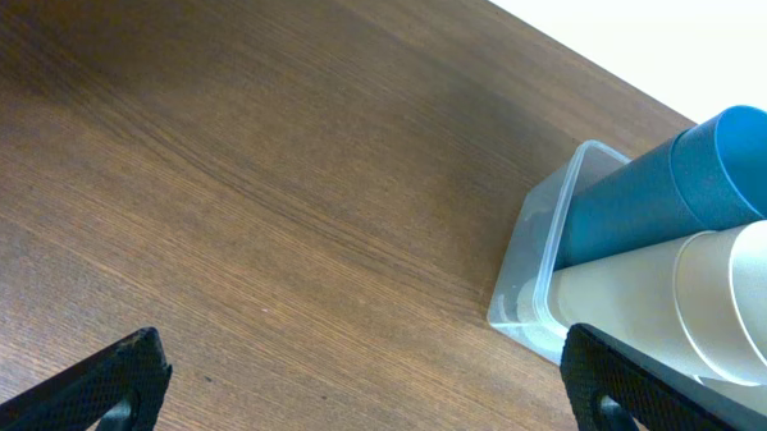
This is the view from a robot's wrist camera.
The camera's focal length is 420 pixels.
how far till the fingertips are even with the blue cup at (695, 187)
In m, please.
It's 0.173 m.

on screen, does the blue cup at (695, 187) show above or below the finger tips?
The blue cup at (695, 187) appears above the finger tips in the image.

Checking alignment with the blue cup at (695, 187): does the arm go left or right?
Easy: right.

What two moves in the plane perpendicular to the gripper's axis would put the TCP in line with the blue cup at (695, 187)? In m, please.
Go 0.213 m right and 0.037 m down.

